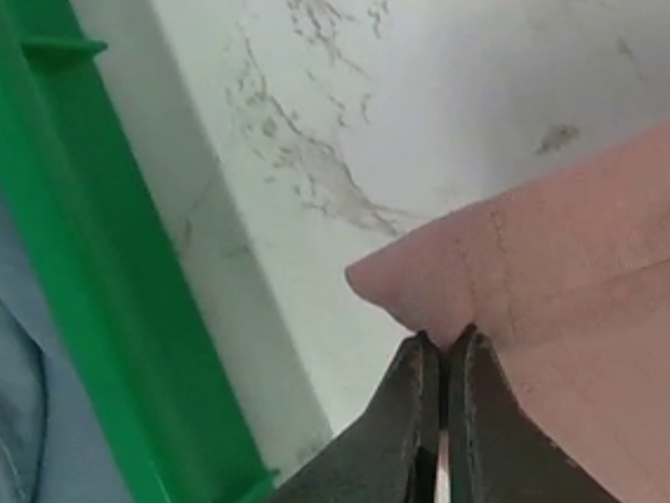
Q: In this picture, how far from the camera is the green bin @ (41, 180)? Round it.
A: ~21 cm
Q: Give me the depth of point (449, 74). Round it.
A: ~23 cm
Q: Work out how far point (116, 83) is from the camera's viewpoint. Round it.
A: ~27 cm
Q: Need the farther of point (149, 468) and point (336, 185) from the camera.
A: Point (336, 185)
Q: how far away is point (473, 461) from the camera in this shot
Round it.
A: ~9 cm
